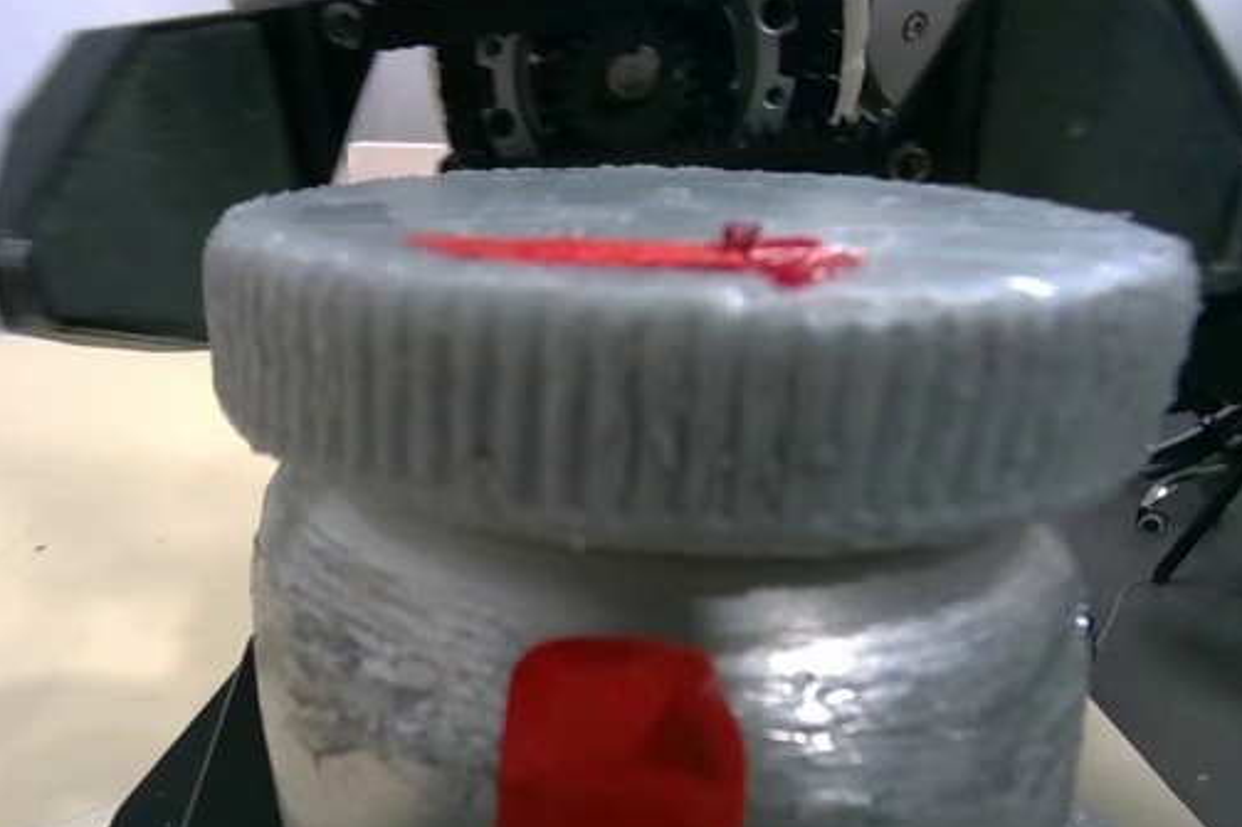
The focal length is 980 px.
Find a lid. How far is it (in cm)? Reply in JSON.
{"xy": [704, 346], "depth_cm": 5.1}
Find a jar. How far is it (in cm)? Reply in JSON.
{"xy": [665, 813], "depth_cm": 5.7}
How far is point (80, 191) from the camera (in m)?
0.079
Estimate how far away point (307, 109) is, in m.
0.105
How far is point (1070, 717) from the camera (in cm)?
6.2
